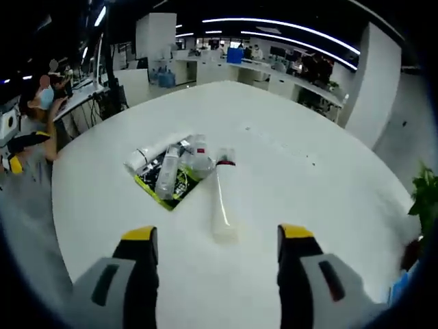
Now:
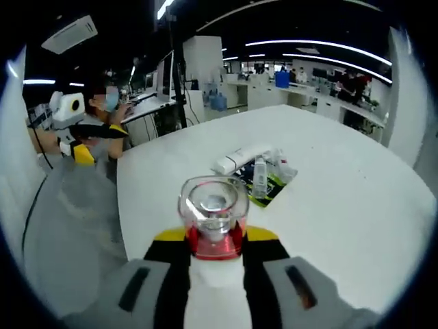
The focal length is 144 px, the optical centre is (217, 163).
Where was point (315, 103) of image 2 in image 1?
[268, 80]
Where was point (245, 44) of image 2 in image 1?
[202, 21]
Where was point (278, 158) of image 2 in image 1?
[196, 146]
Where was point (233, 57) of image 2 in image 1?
[188, 34]
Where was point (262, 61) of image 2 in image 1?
[218, 37]
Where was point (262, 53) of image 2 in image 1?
[219, 30]
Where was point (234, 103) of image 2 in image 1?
[183, 80]
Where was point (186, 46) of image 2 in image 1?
[140, 24]
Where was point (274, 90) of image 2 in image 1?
[224, 66]
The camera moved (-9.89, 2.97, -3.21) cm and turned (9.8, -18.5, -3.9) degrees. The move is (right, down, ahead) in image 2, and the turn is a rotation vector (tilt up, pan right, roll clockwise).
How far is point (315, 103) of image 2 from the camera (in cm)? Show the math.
In image 1: (268, 80)
Lens distortion: too large to triangulate
Estimated depth ≈ 374.7 cm
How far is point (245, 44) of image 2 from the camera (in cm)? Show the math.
In image 1: (202, 21)
Lens distortion: too large to triangulate
Estimated depth ≈ 405.7 cm
